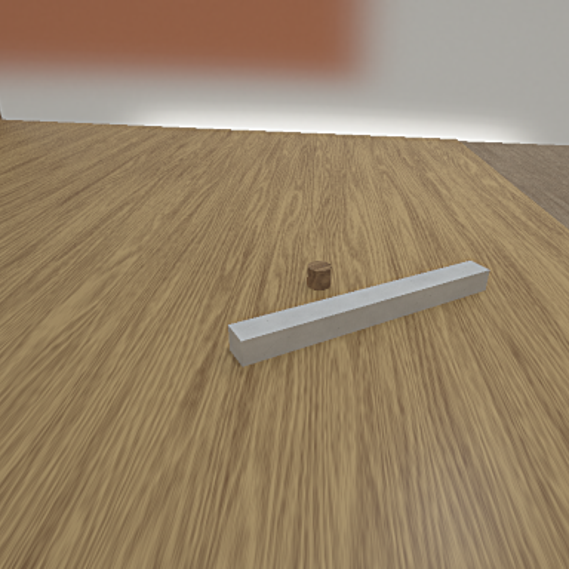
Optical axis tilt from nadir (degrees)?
about 63 deg

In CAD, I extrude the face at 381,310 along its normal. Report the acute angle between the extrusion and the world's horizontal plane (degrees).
about 1 deg

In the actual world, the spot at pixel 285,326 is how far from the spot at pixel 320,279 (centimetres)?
about 10.1 cm

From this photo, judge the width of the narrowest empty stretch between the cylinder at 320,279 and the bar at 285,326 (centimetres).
about 4.8 cm

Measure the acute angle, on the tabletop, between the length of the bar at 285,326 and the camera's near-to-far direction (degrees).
about 63 deg

